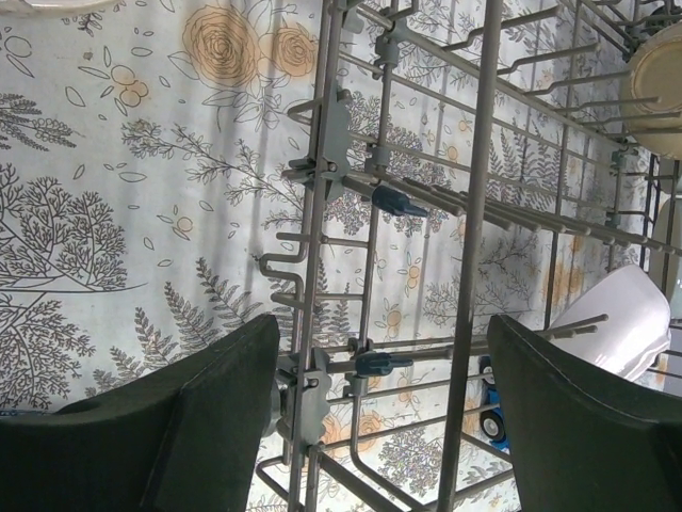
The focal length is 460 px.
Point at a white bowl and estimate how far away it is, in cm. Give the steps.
Location: (620, 349)
Opposite edges: (584, 293), (652, 362)
Span in the image = √((652 - 584)² + (362 - 293)²) = 97 px
Physical span ≈ 6.8 cm
Depth = focal length · physical span / span in the image = 460 · 6.8 / 97 = 32.2 cm
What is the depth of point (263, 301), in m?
0.261
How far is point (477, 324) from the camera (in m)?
0.391
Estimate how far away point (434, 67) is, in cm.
32.8
